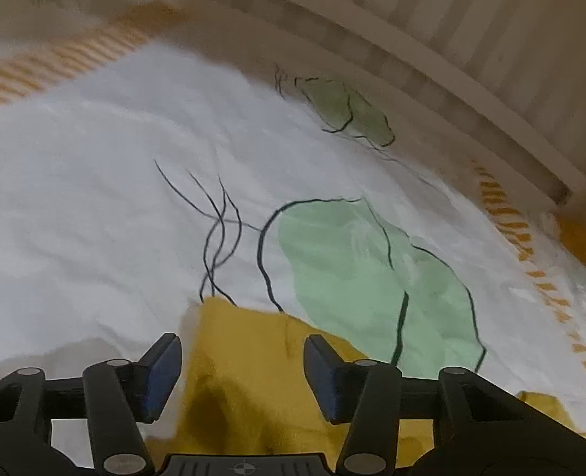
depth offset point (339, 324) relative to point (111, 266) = 0.07 metres.
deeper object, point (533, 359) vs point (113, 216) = Point (533, 359).
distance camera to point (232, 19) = 0.83 metres.
